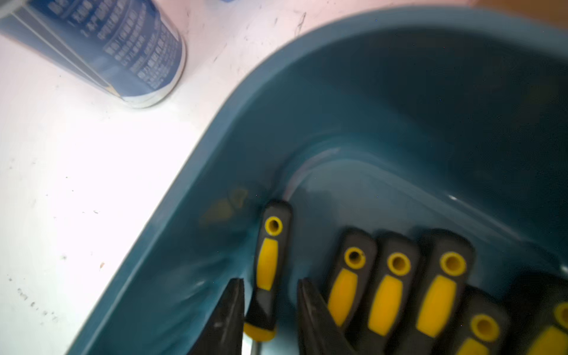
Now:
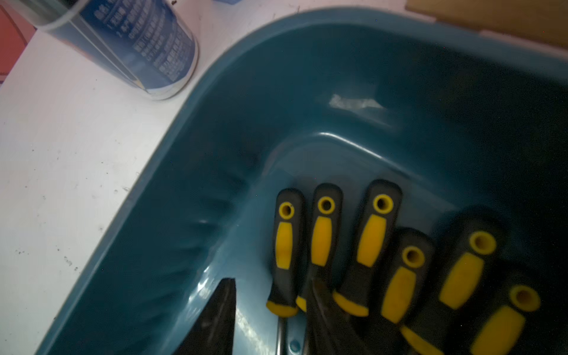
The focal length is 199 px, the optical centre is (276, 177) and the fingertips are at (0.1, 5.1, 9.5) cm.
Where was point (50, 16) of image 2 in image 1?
out of view
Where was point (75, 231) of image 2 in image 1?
[32, 258]
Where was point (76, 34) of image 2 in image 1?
[23, 29]
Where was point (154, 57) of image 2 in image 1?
[131, 62]
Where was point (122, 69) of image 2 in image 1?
[89, 73]
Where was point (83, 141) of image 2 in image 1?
[43, 150]
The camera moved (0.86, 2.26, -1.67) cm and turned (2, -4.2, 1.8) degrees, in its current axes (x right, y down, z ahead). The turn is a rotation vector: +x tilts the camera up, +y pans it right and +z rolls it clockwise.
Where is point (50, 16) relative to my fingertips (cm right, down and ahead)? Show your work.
Same point in image 1: out of view, so can't triangulate
Depth by eye: about 10.2 cm
Right of the camera: about -11.6 cm
Down from the camera: about -7.7 cm
Offset = (right, down, depth) - fingertips = (-11.6, -7.7, 10.2) - (0.1, 5.1, 9.5) = (-11.7, -12.8, 0.7) cm
Would closing now pinch that exact spot? no
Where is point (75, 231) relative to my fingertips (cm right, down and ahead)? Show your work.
Same point in image 1: (32, 258)
Lens distortion: small
Without the rotation = (32, 258) rotated by (-2, 4.2, -1.8) degrees = (65, 266)
Disparity in y = 266 - 231 = 35 px
Pixels from centre = 266 - 177 = 89 px
Depth = (focal length * move down - pixels from centre * move ahead) / disparity = (199 * 2.26 - 89 * (-1.67)) / 35 = (449.74 - (-148.63)) / 35 = 598.37 / 35 = 17.1 cm
Right of the camera: about -17.2 cm
Down from the camera: about 4.3 cm
Offset = (right, down, depth) - fingertips = (-17.2, 4.3, 17.1) - (0.1, 5.1, 9.5) = (-17.3, -0.8, 7.6) cm
Would closing now pinch that exact spot? no
